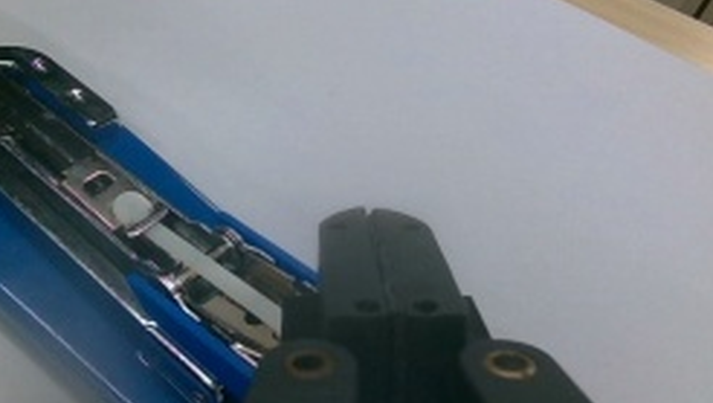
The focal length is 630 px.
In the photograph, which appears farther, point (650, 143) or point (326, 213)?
point (650, 143)

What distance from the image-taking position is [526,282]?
6.78 inches

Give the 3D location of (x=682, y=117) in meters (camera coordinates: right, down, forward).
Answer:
(0.122, -0.031, 0.247)

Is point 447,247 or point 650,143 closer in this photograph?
point 447,247

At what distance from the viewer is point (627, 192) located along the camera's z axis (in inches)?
8.21

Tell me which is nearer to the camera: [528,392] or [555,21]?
[528,392]

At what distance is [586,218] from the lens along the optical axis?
195 mm

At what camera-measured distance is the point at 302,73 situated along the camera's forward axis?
22.0 centimetres

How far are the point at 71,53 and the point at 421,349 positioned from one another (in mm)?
176

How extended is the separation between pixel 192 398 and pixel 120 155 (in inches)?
2.77

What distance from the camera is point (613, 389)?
0.154 metres

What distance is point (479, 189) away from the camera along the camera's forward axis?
0.195 metres

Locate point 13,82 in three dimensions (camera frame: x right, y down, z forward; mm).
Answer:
(-84, -29, 150)

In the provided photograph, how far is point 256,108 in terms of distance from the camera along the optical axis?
202 mm

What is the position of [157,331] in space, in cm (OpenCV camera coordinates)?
(-3.8, 2.5, 11.7)

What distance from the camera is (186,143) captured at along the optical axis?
18.4 cm

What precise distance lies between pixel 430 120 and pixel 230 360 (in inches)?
5.15

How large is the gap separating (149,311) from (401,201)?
8.8cm

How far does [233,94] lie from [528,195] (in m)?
0.099

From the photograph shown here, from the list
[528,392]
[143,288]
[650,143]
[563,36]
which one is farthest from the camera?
[563,36]

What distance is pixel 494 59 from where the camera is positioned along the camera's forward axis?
251mm

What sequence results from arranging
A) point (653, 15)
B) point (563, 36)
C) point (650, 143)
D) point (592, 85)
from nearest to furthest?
point (650, 143) → point (592, 85) → point (563, 36) → point (653, 15)

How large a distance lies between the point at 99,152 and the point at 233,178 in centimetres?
4.8
